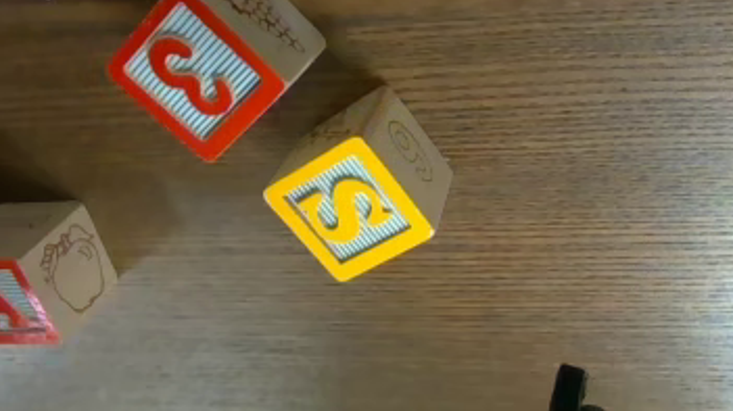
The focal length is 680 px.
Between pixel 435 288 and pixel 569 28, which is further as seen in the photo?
pixel 435 288

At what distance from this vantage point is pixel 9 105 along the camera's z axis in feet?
0.679

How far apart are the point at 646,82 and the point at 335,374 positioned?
142mm

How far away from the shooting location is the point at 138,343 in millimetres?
249

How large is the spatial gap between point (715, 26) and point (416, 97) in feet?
0.245

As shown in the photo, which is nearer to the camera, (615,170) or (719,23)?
(719,23)

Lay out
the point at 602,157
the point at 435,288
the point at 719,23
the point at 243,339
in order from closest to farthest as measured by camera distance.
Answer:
the point at 719,23 < the point at 602,157 < the point at 435,288 < the point at 243,339

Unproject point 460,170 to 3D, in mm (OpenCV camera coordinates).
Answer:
(26, -10, 183)

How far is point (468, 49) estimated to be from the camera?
165 millimetres

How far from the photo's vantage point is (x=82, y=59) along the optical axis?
19.3cm

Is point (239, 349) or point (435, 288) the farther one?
point (239, 349)

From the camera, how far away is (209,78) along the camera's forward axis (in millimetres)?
153

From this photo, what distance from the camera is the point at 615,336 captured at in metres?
0.201

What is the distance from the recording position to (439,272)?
0.665ft

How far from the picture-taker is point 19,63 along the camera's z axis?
0.652 ft

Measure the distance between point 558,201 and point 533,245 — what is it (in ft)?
0.053

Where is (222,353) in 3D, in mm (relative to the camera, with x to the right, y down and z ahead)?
(-48, 51, 243)

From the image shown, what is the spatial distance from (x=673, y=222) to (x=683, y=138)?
26 mm

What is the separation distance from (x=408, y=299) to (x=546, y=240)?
1.89 inches

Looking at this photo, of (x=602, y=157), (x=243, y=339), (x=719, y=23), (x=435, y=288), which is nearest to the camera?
(x=719, y=23)

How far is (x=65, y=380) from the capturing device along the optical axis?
0.269 metres

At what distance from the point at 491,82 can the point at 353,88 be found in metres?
0.036

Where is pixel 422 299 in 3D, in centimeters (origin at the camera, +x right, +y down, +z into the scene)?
(1.8, 2.9, 21.0)
